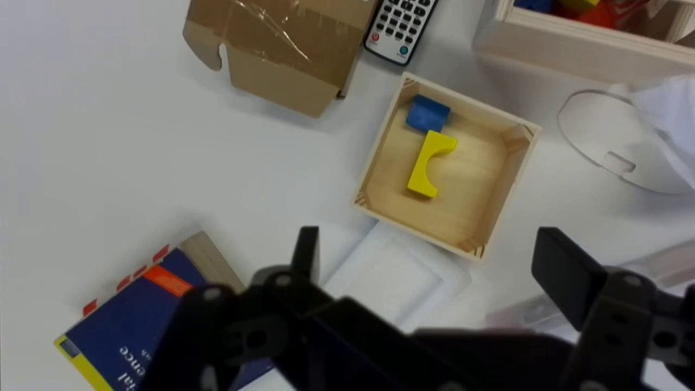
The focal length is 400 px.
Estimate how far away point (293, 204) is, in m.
0.47
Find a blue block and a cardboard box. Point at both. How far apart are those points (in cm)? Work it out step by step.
Blue block: pixel (428, 113), depth: about 39.1 cm
Cardboard box: pixel (290, 39), depth: about 37.0 cm
Difference across the image: about 14.6 cm
Depth difference = 39.1 - 37.0 = 2.1 cm
Straight-line distance = sqrt(difference across the image^2 + depth difference^2) = sqrt(14.6^2 + 2.1^2) = 14.8 cm
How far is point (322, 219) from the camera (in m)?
0.46
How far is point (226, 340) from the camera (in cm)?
10.3
